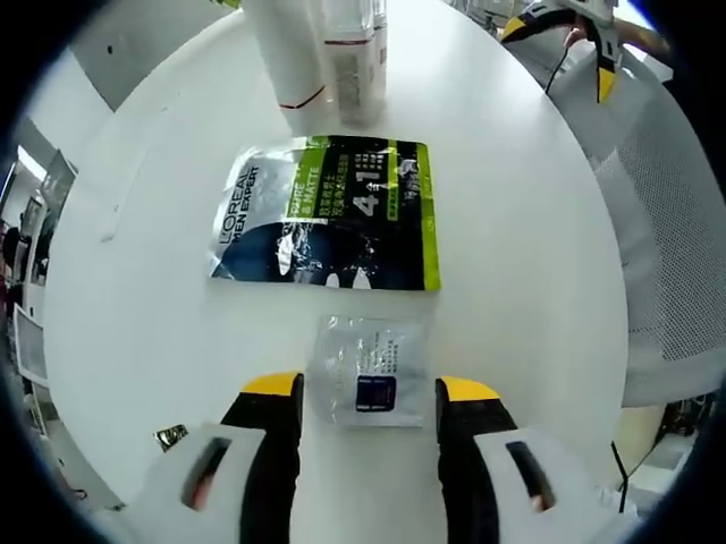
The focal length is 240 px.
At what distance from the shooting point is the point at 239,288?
0.140 meters

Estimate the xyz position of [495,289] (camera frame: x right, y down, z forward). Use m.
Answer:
(0.081, 0.012, 0.138)

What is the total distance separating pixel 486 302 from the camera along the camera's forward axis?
136mm

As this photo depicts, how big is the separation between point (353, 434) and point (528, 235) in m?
0.179

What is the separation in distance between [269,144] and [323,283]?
0.132m

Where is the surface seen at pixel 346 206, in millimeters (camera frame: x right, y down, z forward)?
(-14, -41, 149)

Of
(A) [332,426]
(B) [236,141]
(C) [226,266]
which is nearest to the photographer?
(A) [332,426]

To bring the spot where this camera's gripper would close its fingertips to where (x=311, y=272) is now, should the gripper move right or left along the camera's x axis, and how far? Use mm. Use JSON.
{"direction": "left", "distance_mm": 31}

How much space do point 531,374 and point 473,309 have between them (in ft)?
0.216

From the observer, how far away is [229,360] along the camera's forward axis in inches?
5.08

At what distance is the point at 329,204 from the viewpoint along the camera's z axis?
14.9 centimetres

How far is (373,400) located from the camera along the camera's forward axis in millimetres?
123

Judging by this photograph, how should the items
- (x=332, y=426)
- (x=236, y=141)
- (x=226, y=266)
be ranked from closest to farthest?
(x=332, y=426) → (x=226, y=266) → (x=236, y=141)

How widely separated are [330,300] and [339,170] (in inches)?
3.52

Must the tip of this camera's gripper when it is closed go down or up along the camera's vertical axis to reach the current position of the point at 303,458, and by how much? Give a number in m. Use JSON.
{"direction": "down", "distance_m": 0.067}

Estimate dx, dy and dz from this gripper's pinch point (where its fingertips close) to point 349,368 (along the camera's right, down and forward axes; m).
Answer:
(-0.008, 0.005, 0.004)

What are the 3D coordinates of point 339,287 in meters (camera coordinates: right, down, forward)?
(-0.016, 0.009, 0.137)

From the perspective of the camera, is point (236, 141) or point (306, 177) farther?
point (236, 141)

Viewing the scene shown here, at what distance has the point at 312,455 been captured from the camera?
113mm

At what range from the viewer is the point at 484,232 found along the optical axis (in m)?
0.147

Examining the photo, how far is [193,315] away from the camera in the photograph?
0.136 meters

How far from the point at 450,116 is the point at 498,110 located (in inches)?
2.70

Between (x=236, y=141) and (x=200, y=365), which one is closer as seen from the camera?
(x=200, y=365)

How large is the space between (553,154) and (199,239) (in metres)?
0.336

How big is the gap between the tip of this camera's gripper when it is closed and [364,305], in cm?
3.3

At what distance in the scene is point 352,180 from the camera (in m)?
0.154

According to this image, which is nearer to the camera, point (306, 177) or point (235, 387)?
point (235, 387)
